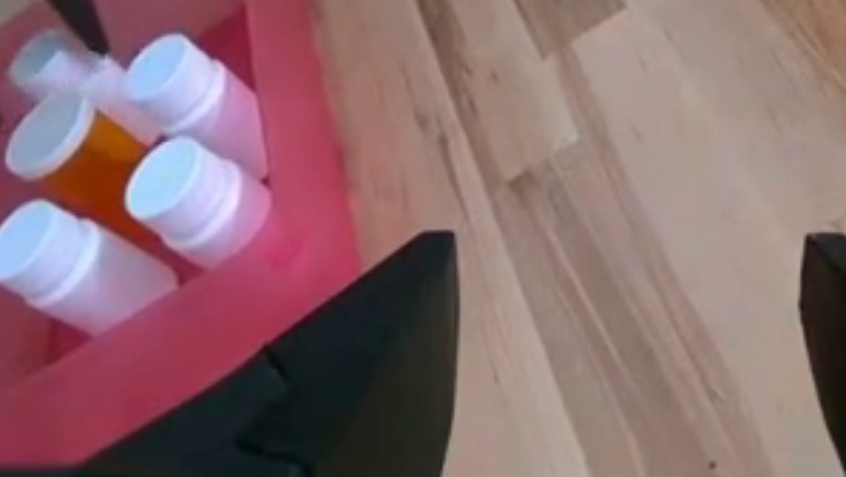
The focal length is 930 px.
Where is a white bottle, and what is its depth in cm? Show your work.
Location: (80, 276)
Opposite edges: (54, 315), (101, 231)
Apparent size = sqrt((101 - 54)^2 + (315 - 231)^2) = 96 px
Actual size ≈ 3.8 cm
Distance = focal length * actual size / apparent size = 930 * 3.8 / 96 = 36.8 cm
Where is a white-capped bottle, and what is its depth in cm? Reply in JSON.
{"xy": [58, 66], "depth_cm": 43.1}
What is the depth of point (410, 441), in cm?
8.3
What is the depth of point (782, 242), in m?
0.30
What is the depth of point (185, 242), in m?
0.35
